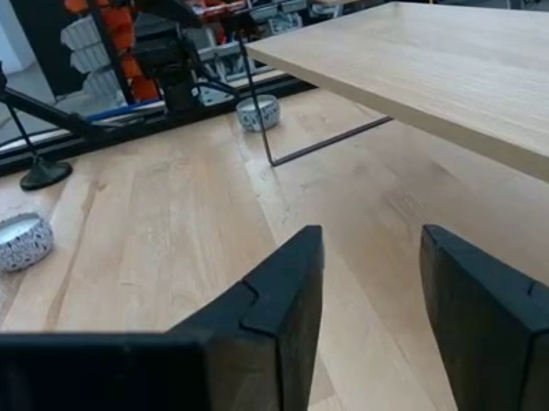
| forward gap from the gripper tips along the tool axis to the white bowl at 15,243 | 27.4 centimetres |
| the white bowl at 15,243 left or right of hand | Left |
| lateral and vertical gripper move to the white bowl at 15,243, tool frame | 30.8 centimetres left and 16.1 centimetres down |
